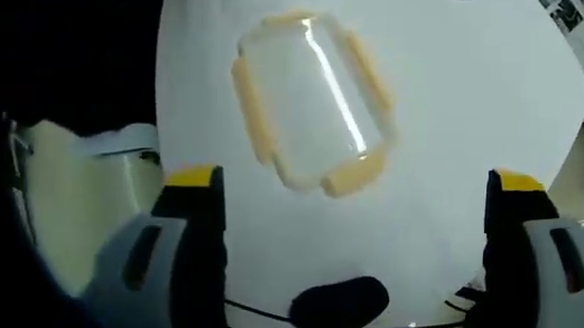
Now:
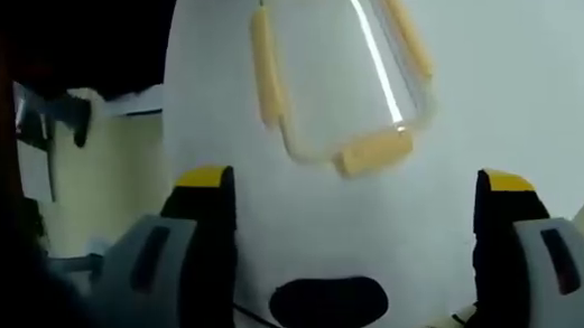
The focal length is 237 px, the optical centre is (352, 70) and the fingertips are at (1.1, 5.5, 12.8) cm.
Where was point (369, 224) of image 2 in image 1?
[359, 233]
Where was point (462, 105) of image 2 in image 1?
[419, 128]
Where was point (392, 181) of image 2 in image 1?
[373, 198]
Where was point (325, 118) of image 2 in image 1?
[310, 150]
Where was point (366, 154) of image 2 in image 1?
[348, 175]
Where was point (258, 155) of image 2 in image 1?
[259, 188]
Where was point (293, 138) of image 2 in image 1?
[286, 170]
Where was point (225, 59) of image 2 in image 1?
[214, 105]
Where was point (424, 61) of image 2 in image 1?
[383, 93]
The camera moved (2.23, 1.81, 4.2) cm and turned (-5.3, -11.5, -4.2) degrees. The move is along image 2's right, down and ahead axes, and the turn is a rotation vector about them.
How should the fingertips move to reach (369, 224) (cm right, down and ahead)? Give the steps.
Same point in image 1: (359, 233)
Lens distortion: too large to triangulate
Depth by eye ≈ 17.1 cm
Right of the camera ≈ 1.5 cm
Down from the camera ≈ 13.1 cm
From the fingertips = (right, down, depth) - fingertips = (1.5, 13.1, 17.1) - (1.1, 5.5, 12.8) = (0.4, 7.6, 4.3) cm
Between the fingers? no
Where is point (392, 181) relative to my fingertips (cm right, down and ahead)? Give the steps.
Same point in image 1: (373, 198)
Lens distortion: too large to triangulate
Depth by eye ≈ 18.9 cm
Right of the camera ≈ 3.6 cm
Down from the camera ≈ 9.7 cm
From the fingertips = (right, down, depth) - fingertips = (3.6, 9.7, 18.9) - (1.1, 5.5, 12.8) = (2.5, 4.2, 6.1) cm
Between the fingers? no
